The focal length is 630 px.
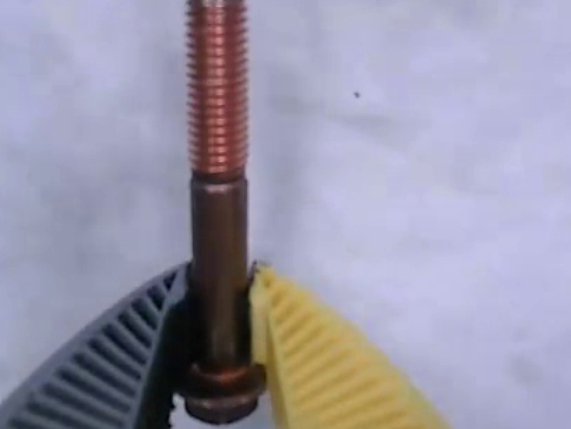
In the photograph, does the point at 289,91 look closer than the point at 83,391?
No

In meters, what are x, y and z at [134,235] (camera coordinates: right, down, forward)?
(-0.033, 0.005, 0.138)

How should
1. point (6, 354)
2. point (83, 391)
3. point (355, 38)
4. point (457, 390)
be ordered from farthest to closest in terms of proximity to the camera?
point (6, 354) → point (457, 390) → point (355, 38) → point (83, 391)

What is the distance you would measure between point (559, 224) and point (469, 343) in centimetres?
3.1

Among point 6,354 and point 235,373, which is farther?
point 6,354

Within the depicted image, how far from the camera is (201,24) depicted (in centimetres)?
9.4

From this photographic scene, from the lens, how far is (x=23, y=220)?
0.467ft

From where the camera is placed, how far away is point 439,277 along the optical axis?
12.9 cm

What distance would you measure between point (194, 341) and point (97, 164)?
4.5 cm

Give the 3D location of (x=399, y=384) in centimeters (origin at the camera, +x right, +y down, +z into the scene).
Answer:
(1.7, 2.5, 9.6)

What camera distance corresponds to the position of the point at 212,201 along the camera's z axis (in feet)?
0.34

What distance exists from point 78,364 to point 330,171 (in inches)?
2.29

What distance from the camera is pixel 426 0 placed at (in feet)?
0.35

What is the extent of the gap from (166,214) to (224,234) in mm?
32

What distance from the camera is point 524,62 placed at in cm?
10.9

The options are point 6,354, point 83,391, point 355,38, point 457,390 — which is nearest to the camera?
point 83,391

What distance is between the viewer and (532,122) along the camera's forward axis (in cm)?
11.3

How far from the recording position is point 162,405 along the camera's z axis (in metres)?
0.10

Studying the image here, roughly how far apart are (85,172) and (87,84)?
0.02m

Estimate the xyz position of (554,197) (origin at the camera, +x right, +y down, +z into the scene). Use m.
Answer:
(0.049, -0.003, 0.118)

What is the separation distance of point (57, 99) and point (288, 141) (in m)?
0.05

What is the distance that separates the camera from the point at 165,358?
10.2 centimetres
